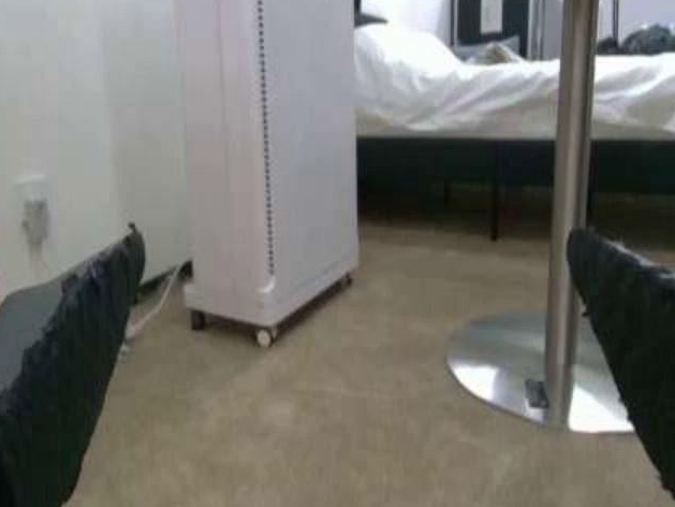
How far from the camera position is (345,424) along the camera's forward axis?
1.053 meters

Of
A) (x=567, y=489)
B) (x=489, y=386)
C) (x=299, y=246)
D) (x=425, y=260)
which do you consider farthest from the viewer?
(x=425, y=260)

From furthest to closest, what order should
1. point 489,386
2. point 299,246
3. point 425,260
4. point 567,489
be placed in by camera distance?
1. point 425,260
2. point 299,246
3. point 489,386
4. point 567,489

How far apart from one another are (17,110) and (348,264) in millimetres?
970

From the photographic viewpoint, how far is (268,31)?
1207 mm

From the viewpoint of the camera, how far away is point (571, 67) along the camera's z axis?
104.3 cm

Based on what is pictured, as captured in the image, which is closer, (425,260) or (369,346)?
(369,346)

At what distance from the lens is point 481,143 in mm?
2030

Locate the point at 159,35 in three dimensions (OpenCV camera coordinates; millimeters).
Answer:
(-575, -526, 1641)

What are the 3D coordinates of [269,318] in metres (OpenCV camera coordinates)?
(-0.175, 0.123, 1.324)

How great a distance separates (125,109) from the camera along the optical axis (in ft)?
5.037

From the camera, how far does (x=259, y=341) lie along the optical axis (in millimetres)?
1354

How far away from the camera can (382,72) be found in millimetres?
2141

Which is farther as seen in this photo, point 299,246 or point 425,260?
point 425,260

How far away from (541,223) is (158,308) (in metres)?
1.582

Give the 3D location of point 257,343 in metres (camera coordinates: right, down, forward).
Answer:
(-0.217, 0.178, 1.382)

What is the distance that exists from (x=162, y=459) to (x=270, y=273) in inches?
18.07

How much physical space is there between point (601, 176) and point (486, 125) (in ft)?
1.384

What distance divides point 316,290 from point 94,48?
81.0cm

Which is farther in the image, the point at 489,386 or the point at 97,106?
the point at 97,106

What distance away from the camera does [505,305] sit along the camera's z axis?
1.529 m

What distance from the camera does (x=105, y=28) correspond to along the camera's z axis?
146.0cm

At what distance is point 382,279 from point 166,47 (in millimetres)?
911
